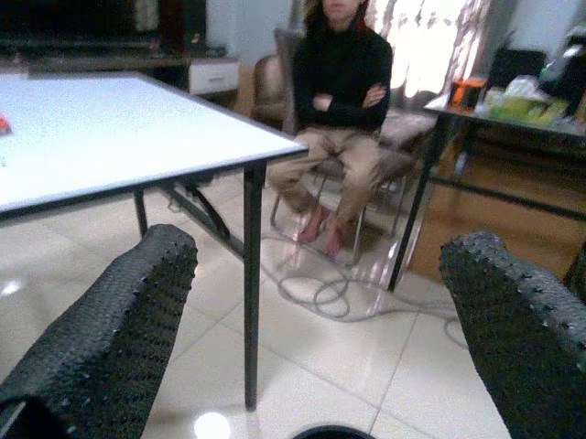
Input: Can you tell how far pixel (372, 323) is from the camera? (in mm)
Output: 1257 mm.
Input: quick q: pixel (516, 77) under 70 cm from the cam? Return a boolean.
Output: False
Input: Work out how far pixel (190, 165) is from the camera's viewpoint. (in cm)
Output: 53.1 cm.
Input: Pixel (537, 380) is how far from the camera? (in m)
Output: 0.067 m.
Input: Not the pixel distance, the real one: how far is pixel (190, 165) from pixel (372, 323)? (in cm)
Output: 94.5 cm.
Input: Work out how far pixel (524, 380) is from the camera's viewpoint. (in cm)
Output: 7.0 cm.
